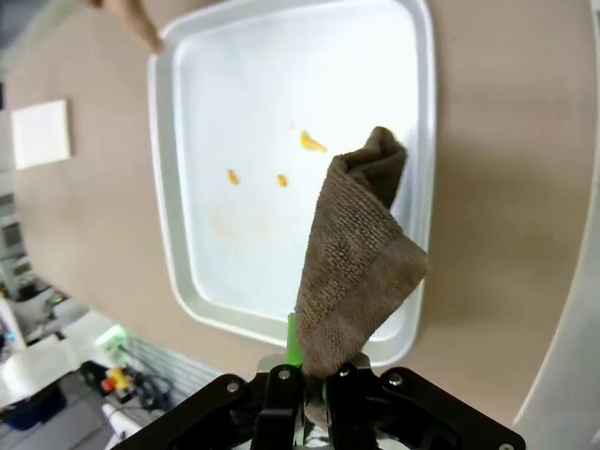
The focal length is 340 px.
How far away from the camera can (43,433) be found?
248.0 cm

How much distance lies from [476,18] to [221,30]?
0.813ft

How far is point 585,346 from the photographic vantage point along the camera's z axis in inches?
9.55

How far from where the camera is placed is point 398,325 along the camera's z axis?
32.0 centimetres

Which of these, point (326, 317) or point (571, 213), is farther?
point (571, 213)

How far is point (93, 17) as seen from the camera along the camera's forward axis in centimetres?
39.9

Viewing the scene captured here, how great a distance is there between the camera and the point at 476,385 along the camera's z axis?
30.2cm

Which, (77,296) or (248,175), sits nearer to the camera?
(248,175)

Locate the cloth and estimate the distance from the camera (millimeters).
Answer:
[361,254], 101 millimeters

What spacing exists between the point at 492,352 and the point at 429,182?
182 mm

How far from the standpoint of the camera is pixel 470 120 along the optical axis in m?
0.239

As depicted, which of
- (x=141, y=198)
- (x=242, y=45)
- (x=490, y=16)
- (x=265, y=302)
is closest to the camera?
(x=490, y=16)

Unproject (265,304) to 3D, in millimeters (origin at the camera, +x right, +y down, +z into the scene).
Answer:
(-40, 84, 392)

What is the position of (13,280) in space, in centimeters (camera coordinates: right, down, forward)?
(-180.6, 31.0, 160.1)

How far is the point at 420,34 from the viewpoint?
0.738 feet

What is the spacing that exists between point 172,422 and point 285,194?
27.2cm

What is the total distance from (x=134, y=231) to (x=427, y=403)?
0.485 m

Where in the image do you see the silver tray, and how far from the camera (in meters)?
(170, 197), 0.386 meters

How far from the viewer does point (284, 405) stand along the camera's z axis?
3.39 inches
